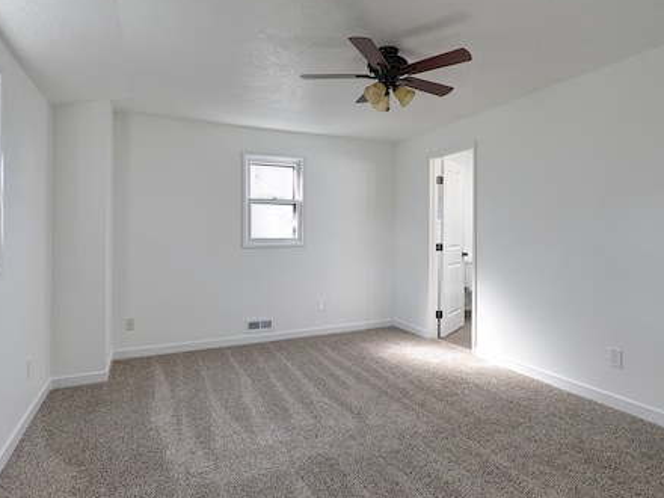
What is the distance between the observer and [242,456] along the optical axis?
265cm

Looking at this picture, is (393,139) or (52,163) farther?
(393,139)

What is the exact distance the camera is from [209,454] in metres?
2.69

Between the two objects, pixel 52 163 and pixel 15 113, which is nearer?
pixel 15 113

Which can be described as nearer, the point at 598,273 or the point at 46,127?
the point at 598,273

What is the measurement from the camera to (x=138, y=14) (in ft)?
8.59

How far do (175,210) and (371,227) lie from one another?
2.33 metres

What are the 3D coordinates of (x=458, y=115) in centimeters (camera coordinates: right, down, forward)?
(129, -135, 442)

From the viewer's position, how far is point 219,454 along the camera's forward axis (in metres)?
2.68

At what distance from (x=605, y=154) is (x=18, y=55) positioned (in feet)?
12.7

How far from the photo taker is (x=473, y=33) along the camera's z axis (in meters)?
2.64

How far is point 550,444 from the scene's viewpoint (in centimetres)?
256

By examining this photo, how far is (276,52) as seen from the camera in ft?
10.1

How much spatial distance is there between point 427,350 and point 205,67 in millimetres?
3380

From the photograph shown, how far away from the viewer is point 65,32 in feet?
8.81

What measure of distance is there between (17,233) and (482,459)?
310cm

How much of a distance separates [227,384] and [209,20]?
8.98ft

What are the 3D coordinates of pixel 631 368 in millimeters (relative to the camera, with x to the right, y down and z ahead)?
(2089, 837, 2908)

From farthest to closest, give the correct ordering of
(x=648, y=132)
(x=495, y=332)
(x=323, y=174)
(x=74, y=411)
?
(x=323, y=174) > (x=495, y=332) > (x=74, y=411) > (x=648, y=132)

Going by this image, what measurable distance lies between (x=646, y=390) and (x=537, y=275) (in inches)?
46.7

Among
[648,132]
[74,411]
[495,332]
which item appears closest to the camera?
[648,132]

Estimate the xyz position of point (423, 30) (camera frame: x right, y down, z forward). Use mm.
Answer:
(554, -1303, 2629)

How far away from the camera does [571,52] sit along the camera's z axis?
2839 millimetres
